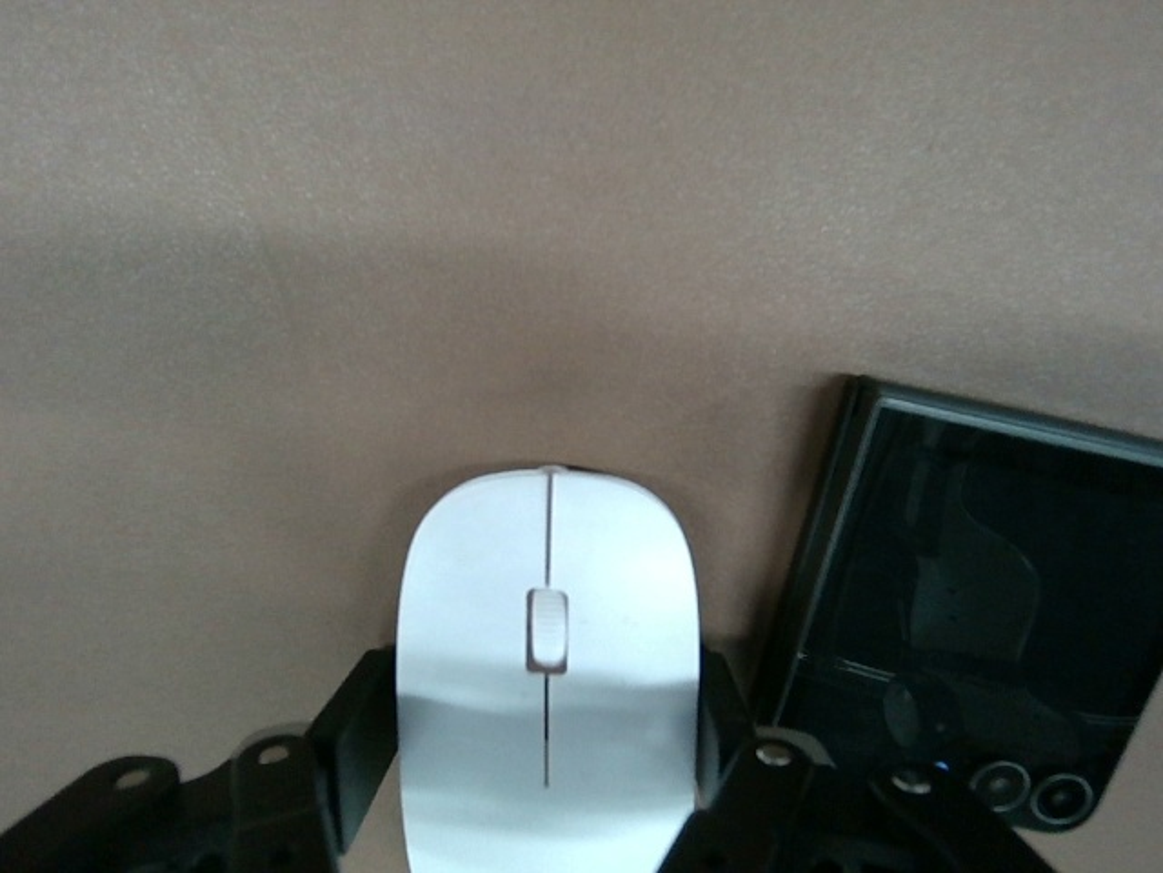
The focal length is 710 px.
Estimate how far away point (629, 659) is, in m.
0.130
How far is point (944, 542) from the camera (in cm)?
13.3
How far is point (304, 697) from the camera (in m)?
0.150
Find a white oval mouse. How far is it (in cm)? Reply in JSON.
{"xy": [547, 632], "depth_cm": 12.9}
